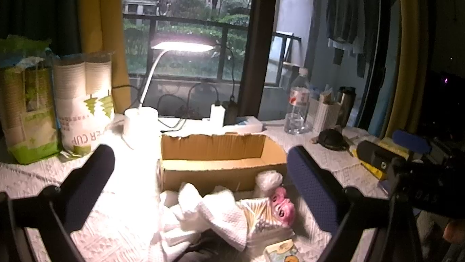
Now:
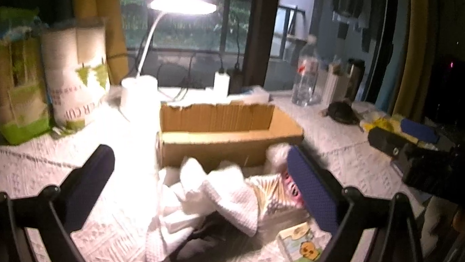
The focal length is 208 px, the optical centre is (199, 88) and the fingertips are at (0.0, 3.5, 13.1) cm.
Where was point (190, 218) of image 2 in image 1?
[187, 233]
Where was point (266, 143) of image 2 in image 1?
[256, 171]
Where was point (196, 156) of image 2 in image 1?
[193, 182]
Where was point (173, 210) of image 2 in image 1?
[172, 228]
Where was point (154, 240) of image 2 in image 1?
[155, 252]
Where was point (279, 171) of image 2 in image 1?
[268, 195]
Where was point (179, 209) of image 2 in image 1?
[178, 227]
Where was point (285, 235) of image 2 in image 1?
[271, 249]
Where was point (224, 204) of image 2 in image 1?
[217, 223]
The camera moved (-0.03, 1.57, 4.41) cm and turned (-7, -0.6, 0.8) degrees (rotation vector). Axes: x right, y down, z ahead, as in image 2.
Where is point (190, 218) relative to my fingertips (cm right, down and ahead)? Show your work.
Match in image 1: (187, 233)
Lens distortion: too large to triangulate
Estimated depth ≈ 21.3 cm
Right of the camera ≈ -1.0 cm
Down from the camera ≈ 15.4 cm
From the fingertips = (right, down, depth) - fingertips = (-1.0, 15.4, 21.3) - (0.0, 3.5, 13.1) = (-1.0, 11.9, 8.2) cm
Is that point where the fingertips would close? no
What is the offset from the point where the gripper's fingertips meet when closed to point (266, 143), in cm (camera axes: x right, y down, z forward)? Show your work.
Match in image 1: (256, 171)
Lens distortion: small
With the camera's turn undone = (256, 171) rotated by (7, 0.6, -0.8) degrees = (257, 142)
Shift in x = 257 - 266 = -9 px, too small to triangulate
Estimated depth ≈ 32.4 cm
Right of the camera ≈ 11.2 cm
Down from the camera ≈ 9.1 cm
From the fingertips = (right, down, depth) - fingertips = (11.2, 9.1, 32.4) - (0.0, 3.5, 13.1) = (11.2, 5.6, 19.3) cm
Is that point where the fingertips would close? no
